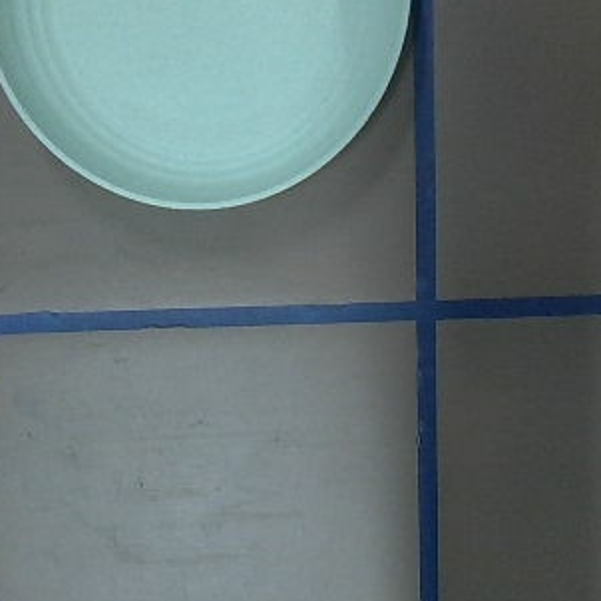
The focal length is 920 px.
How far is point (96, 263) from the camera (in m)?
0.467
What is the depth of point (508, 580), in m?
0.494
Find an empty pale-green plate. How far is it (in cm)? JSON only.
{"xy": [192, 62], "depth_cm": 44.4}
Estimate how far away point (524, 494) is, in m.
0.485
